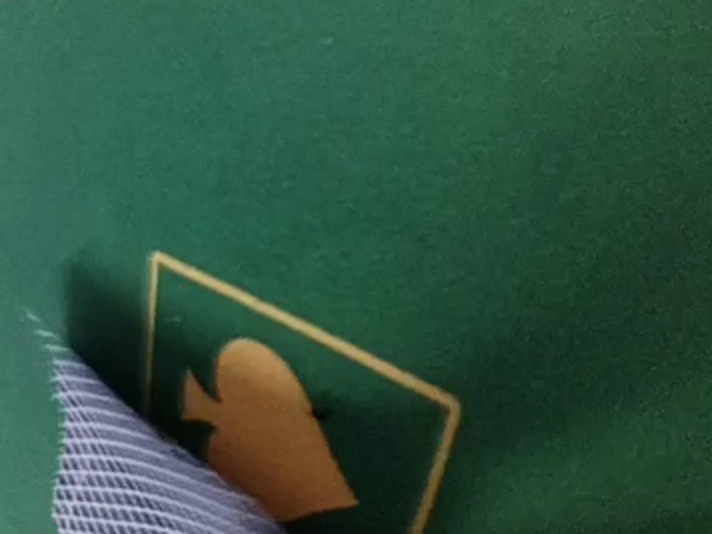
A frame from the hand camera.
Prompt: Tell me how far into the scene the surface at column 625, row 145 sits, measured from the camera. In millimeters, please.
Response: 62 mm.

Prompt: How much distance separates the camera from the surface at column 181, row 161 (millimeters)?
Response: 99 mm.

Prompt: Depth reading at the surface at column 343, row 477 (millimeters)?
Response: 90 mm.

Prompt: I need to know which is nearer the camera, the surface at column 343, row 245 or the surface at column 43, row 211.
Response: The surface at column 343, row 245.

Prompt: I'm wondering how far the surface at column 187, row 479 is from the surface at column 43, row 211. In millimeters, please.
Response: 65 mm.

